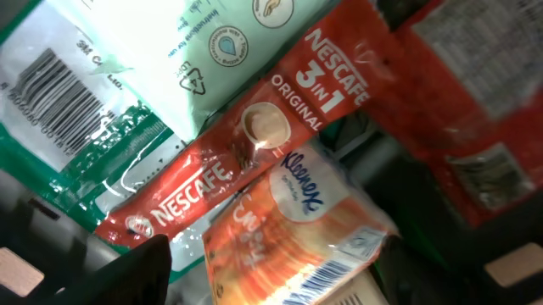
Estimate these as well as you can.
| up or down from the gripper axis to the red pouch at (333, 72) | up |
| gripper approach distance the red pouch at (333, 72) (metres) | 0.02 |
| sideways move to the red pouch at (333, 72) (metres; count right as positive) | 0.02 |
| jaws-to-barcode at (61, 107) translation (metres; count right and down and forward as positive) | (-0.09, -0.04, 0.04) |
